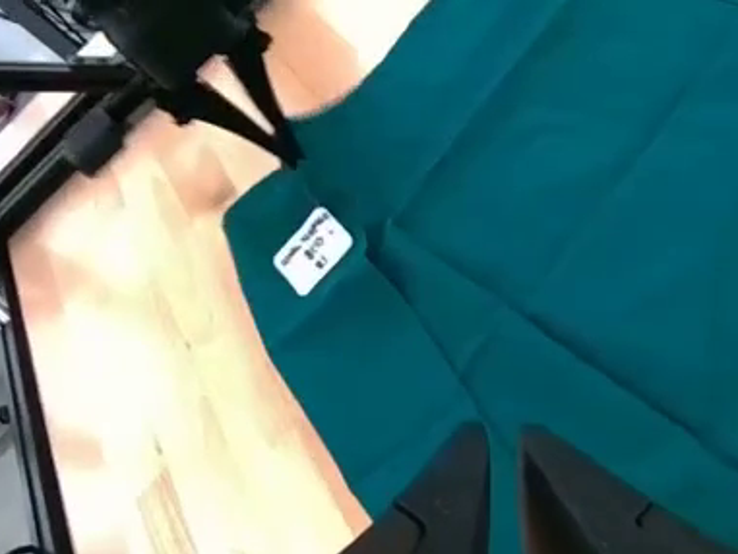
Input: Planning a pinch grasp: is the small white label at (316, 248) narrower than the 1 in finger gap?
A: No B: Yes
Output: A: No
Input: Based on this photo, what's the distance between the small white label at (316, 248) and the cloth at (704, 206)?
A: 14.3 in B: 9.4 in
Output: B: 9.4 in
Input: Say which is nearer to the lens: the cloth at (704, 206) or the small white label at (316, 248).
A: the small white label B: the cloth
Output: B: the cloth
